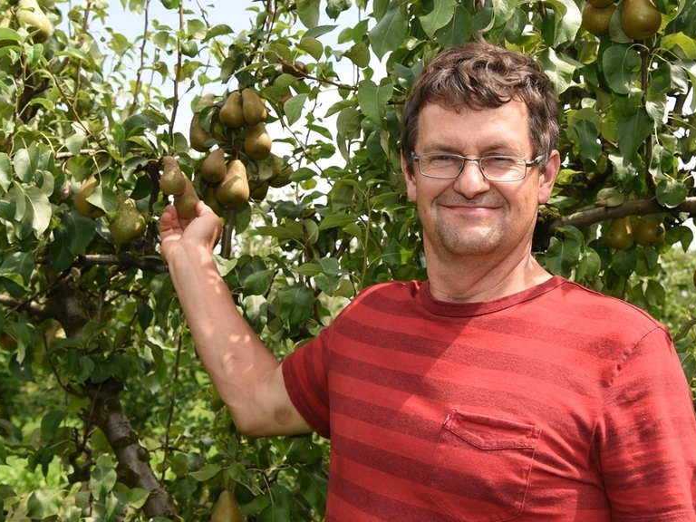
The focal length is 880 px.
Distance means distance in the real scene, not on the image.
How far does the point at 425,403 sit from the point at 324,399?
38 cm

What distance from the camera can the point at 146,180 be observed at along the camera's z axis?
7.07 feet

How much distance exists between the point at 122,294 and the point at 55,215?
0.77m

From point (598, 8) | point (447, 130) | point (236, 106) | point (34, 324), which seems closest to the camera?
point (447, 130)

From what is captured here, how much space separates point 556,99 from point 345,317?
1.88ft

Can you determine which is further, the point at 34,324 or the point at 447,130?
the point at 34,324

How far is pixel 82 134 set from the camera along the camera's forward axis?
2.02 m

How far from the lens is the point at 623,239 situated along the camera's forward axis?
6.76ft

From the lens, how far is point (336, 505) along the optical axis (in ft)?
5.12

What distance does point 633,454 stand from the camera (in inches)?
48.7

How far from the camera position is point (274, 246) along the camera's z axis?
267 cm

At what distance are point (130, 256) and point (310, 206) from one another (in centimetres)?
49

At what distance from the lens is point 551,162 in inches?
61.5

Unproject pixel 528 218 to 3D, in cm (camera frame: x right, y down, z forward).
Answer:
(31, -7, 147)

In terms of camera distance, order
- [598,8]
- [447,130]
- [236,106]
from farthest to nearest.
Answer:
1. [236,106]
2. [598,8]
3. [447,130]

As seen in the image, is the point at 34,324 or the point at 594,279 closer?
the point at 594,279

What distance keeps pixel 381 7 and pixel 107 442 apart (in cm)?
165

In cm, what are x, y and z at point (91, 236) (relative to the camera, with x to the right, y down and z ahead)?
(-62, -6, 215)

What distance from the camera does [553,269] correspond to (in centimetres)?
180

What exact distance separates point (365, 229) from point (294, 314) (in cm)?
31

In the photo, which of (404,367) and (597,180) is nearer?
(404,367)

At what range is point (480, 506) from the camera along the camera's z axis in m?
1.33

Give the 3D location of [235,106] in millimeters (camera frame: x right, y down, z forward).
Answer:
(-274, -376, 2145)
